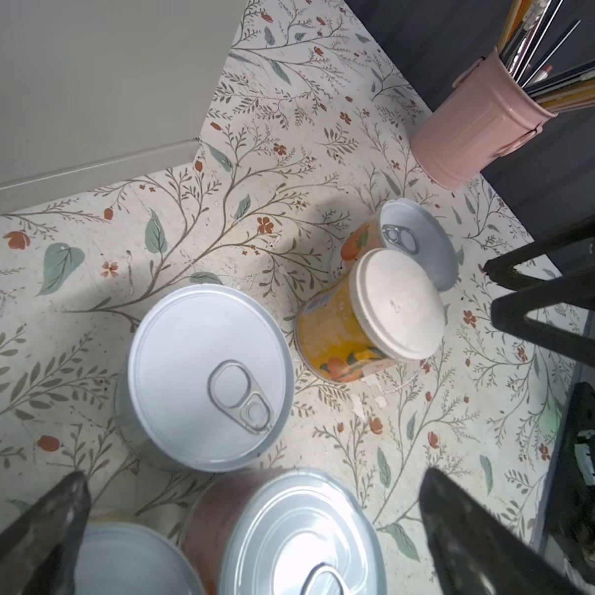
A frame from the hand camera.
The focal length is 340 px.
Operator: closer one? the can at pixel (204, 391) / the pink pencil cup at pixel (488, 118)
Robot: the can
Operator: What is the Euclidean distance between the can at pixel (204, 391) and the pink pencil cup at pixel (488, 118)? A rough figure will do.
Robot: roughly 41 centimeters
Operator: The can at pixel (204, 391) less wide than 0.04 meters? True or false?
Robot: false
